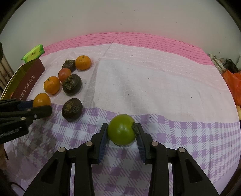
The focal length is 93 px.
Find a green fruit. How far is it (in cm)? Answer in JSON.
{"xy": [121, 129], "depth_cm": 9.3}
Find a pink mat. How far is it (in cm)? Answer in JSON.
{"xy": [135, 39], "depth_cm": 29.9}
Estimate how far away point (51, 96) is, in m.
0.159
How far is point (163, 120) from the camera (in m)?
0.126
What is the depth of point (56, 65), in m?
0.223
